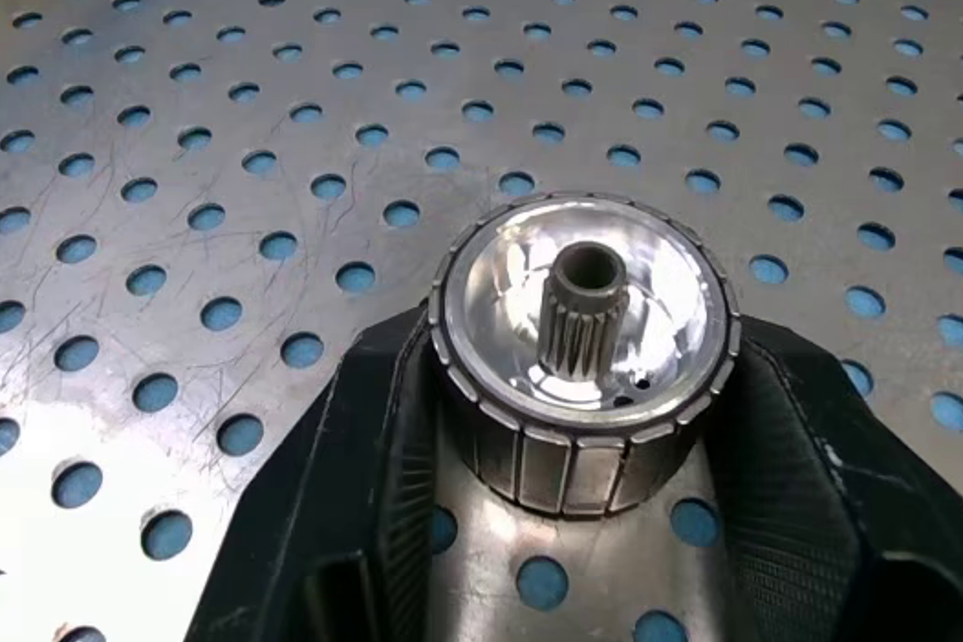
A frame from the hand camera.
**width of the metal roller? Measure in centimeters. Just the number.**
3.6

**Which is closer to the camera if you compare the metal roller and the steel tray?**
metal roller

